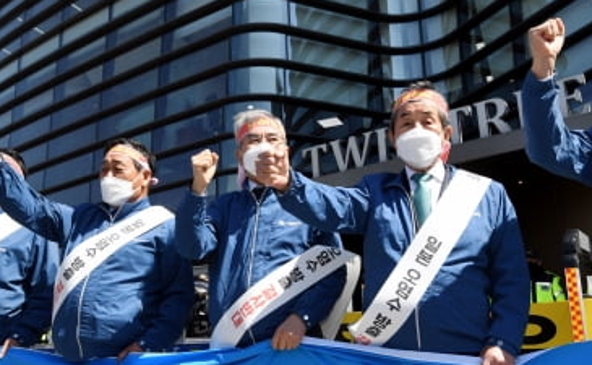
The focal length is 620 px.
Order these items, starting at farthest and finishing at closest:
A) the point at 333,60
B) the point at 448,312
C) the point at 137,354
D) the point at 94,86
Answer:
the point at 94,86 > the point at 333,60 > the point at 137,354 > the point at 448,312

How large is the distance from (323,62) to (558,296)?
54.1ft

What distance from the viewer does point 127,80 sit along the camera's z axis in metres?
26.3

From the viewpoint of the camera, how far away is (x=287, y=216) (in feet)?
8.95

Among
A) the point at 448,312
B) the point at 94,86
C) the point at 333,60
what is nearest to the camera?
the point at 448,312

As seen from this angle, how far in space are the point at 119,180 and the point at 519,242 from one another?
75.8 inches

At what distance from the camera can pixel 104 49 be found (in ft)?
91.0

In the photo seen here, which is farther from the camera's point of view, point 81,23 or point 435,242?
point 81,23

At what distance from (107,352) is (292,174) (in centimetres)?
125

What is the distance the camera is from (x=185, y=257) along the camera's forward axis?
278cm

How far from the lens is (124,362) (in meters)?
2.58

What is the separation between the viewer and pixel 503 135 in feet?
42.1

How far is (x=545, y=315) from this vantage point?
16.7 ft

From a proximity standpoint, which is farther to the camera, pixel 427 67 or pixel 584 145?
pixel 427 67

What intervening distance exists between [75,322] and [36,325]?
75cm

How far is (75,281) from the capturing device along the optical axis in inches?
112

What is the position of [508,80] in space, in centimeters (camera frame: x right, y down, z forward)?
(665, -319, 1942)

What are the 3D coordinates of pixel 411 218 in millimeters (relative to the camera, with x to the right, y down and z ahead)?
(440, 137, 2350)

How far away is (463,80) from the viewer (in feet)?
73.0

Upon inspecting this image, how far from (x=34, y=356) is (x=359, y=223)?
165 centimetres

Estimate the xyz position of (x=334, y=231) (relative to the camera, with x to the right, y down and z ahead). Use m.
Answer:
(0.16, 0.20, 2.49)

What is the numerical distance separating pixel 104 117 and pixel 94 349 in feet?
83.2

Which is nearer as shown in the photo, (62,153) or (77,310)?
(77,310)
